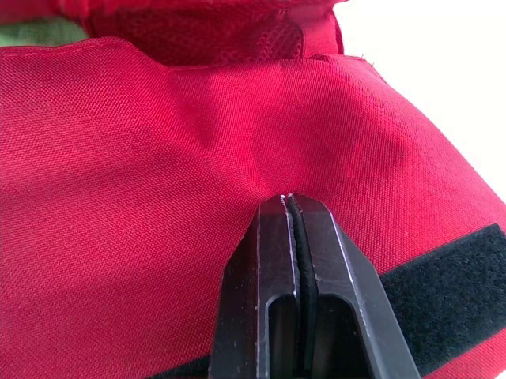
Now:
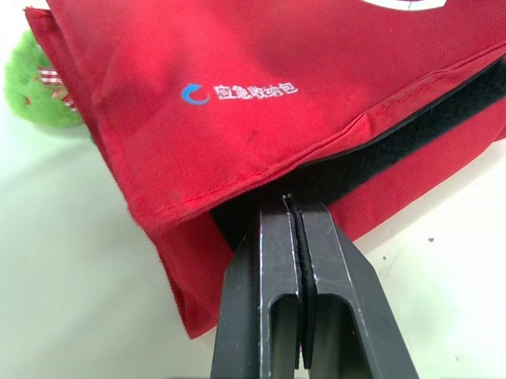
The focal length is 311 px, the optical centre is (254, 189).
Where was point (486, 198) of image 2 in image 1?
out of view
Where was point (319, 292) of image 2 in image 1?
on the gripper
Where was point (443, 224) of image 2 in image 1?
out of view
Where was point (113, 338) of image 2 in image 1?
out of view
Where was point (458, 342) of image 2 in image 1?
out of view
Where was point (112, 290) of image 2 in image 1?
out of view
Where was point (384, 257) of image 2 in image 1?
out of view
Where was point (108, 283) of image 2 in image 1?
out of view
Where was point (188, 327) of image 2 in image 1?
out of view
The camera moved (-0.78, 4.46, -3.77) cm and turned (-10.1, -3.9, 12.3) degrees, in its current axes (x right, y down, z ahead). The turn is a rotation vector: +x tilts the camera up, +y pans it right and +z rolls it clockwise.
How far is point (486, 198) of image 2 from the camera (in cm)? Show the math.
Same point in image 1: out of view, so can't triangulate
Estimated depth ≈ 12.8 cm
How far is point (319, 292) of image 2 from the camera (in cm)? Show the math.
Same point in image 1: it moves with the camera, so can't triangulate
Estimated depth ≈ 5.7 cm
